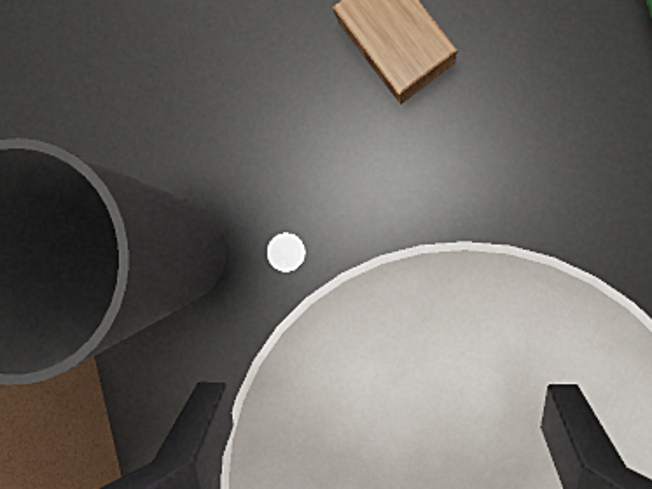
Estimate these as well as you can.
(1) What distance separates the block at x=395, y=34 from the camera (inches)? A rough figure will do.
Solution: 9in
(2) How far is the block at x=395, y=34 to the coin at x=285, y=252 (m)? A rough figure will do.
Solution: 0.11m
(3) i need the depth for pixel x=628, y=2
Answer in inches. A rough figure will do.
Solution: 8in
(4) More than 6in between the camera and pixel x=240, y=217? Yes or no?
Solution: yes
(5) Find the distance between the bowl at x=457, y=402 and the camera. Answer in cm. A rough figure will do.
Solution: 23cm
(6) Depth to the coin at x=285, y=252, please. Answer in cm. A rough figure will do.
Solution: 25cm
